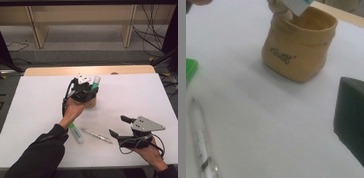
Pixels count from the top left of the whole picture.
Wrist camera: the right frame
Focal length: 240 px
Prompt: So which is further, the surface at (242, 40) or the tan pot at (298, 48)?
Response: Looks like the surface at (242, 40).

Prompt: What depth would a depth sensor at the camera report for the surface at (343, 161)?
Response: Depth: 24.4 cm.

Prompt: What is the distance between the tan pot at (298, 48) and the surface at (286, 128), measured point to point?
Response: I'd say 9.5 cm.

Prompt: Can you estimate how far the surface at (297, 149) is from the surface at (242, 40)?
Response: My estimate is 21.1 cm.

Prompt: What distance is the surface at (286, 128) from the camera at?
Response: I'd estimate 26.4 cm.

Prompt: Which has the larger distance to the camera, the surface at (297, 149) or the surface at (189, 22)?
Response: Probably the surface at (189, 22).

